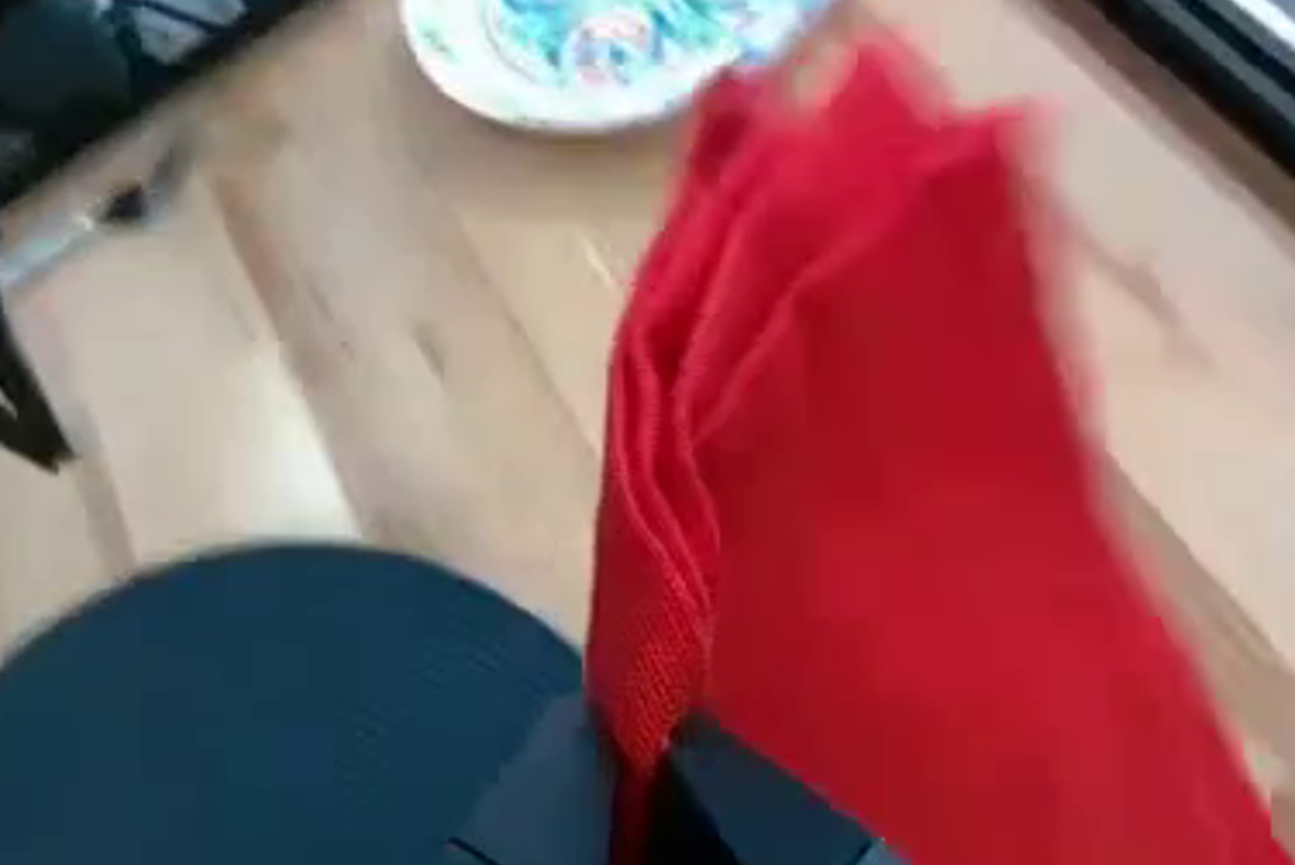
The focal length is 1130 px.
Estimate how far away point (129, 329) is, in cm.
51.4
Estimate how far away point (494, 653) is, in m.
0.394
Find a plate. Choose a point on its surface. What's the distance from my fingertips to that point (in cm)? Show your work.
Where the fingertips would meet: pixel (656, 768), depth ~ 10.9 cm
Plate: pixel (573, 43), depth ~ 48.3 cm
Ahead = object depth - fingertip depth = 48.3 - 10.9 = 37.4 cm
Right of the fingertips ~ 0.1 cm
Down from the fingertips ~ -24.9 cm
Straight-line distance = sqrt(ahead**2 + right**2 + down**2) = sqrt(37.4**2 + 0.1**2 + (-24.9)**2) = 44.9 cm
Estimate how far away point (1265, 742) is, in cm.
31.1
